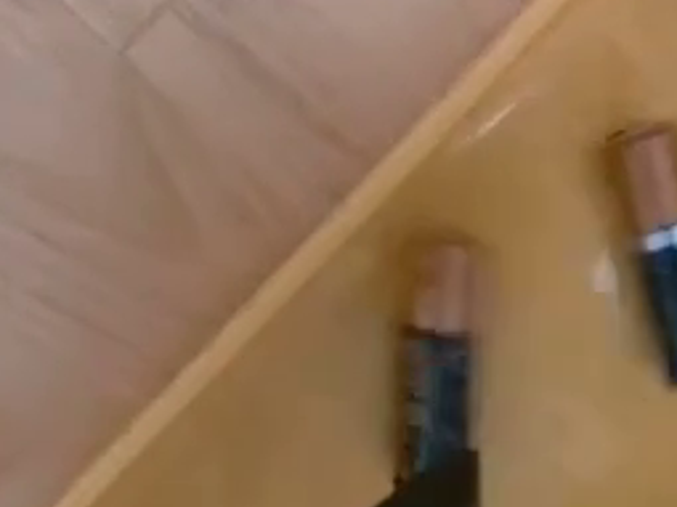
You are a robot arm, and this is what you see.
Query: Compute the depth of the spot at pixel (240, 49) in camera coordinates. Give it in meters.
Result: Approximately 0.149 m.
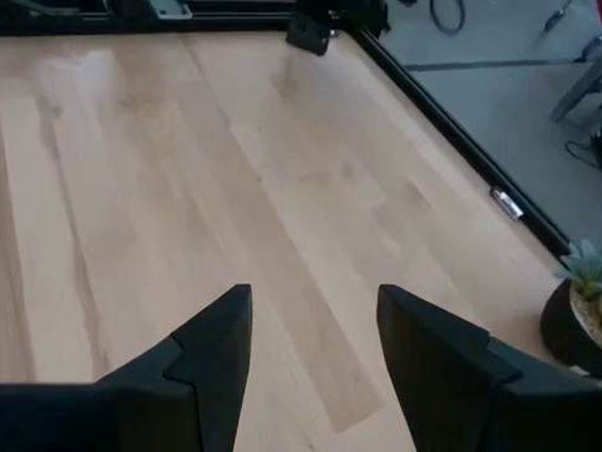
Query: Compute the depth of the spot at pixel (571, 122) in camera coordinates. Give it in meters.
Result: Approximately 2.657 m.
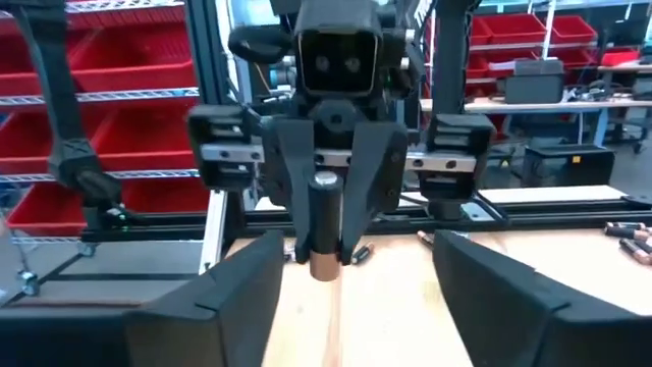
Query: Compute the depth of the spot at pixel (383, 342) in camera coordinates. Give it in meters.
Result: Approximately 0.335 m.
